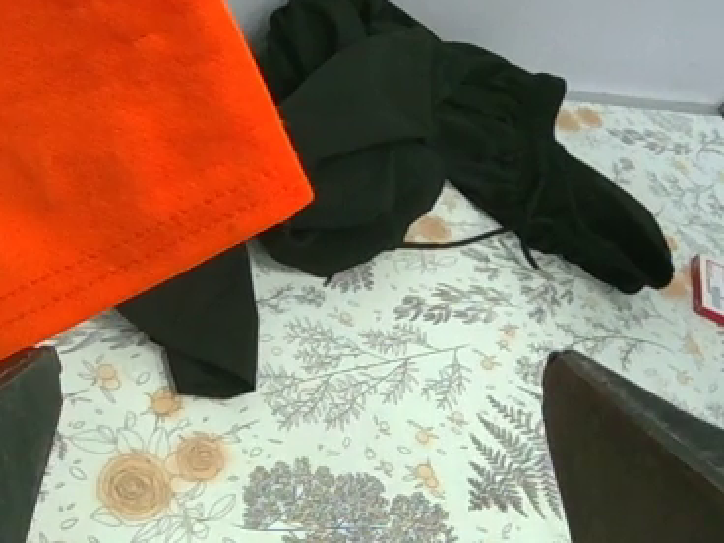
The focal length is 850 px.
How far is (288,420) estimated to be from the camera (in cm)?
51.1

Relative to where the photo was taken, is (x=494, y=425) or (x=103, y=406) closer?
(x=103, y=406)

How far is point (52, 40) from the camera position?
17.8 cm

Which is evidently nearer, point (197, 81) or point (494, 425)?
point (197, 81)

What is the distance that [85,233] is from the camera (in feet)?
0.656

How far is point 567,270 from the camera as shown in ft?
2.301

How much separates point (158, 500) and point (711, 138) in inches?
29.27

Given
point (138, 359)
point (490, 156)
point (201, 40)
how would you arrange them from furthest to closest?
point (490, 156) → point (138, 359) → point (201, 40)

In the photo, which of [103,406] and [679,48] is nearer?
[103,406]

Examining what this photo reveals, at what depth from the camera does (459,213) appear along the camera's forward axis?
69.3 centimetres

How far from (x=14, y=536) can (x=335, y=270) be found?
0.465 meters

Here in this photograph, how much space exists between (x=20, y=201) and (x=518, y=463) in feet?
1.409

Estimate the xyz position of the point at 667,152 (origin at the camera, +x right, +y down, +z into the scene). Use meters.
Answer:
(0.313, -0.123, 0.885)

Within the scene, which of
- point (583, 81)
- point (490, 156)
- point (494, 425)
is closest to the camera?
point (494, 425)

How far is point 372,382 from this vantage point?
0.553 metres

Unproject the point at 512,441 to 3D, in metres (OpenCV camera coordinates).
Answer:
(0.098, 0.112, 0.567)

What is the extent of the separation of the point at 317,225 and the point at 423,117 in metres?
0.159

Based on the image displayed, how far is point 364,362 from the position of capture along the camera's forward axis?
1.840 feet

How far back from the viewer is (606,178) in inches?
29.14

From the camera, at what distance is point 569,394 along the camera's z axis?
136 millimetres

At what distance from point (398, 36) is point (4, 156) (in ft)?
1.732

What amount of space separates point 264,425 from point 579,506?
0.385 metres

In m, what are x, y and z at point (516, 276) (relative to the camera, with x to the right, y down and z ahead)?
(0.120, 0.004, 0.672)
